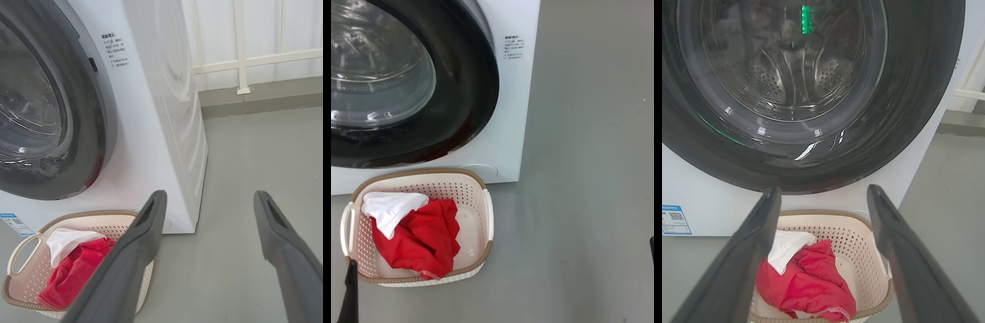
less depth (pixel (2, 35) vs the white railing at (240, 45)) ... pixel (2, 35)
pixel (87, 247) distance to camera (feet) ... 2.0
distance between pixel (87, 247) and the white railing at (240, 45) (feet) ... 4.1
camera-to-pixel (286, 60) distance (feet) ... 4.0
